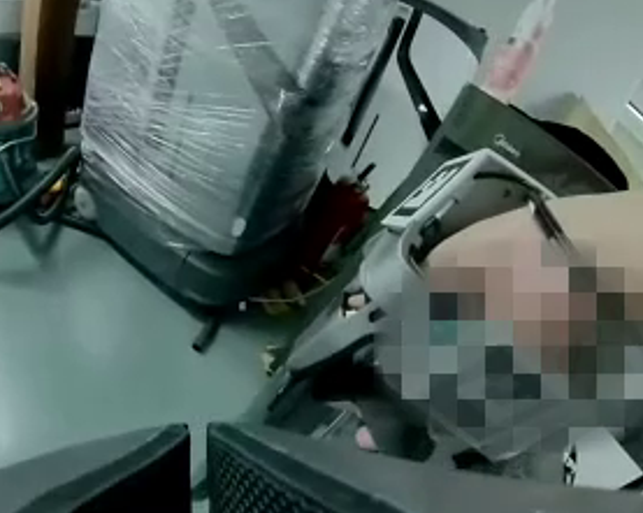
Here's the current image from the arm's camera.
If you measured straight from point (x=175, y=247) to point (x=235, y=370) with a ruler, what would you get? 0.392 m
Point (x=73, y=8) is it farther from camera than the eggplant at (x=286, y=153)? not visible
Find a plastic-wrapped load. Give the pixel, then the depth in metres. (x=230, y=68), 0.665 m
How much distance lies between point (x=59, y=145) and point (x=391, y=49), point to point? 1.393 m
